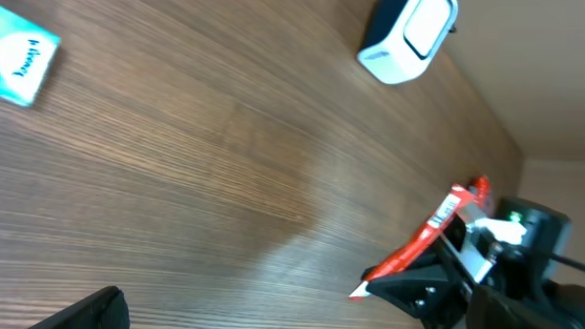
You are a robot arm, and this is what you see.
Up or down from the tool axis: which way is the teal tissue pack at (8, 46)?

up

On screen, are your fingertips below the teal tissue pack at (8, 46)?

yes

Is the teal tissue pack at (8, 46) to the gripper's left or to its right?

left

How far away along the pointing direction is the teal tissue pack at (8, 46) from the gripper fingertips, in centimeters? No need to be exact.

about 16 centimeters

